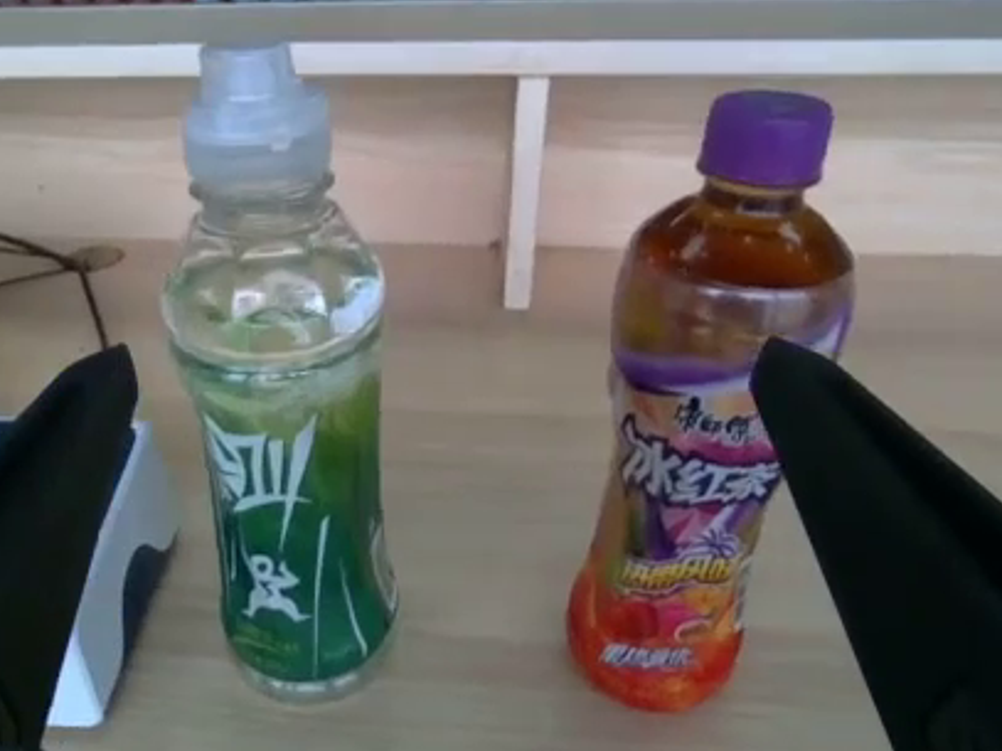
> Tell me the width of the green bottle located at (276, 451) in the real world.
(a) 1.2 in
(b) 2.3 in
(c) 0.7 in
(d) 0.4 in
(b)
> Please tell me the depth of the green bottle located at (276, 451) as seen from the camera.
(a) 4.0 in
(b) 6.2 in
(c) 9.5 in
(c)
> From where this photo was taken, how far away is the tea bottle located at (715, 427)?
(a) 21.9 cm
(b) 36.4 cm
(a)
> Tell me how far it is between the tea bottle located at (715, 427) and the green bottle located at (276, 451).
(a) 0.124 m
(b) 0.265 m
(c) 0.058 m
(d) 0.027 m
(a)
